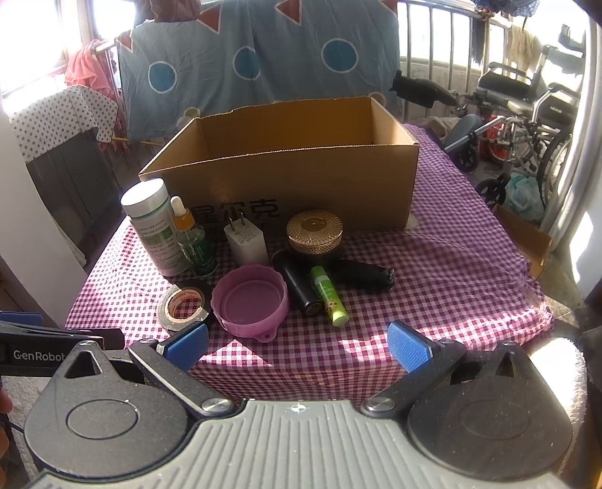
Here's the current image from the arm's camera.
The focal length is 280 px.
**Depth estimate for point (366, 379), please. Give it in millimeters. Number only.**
213

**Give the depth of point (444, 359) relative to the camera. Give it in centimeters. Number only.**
7.3

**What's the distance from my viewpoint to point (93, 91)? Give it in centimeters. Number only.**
86.5

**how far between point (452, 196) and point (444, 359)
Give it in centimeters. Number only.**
35.1

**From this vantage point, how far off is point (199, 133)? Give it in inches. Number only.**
16.3

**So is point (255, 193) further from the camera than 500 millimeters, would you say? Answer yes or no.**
No

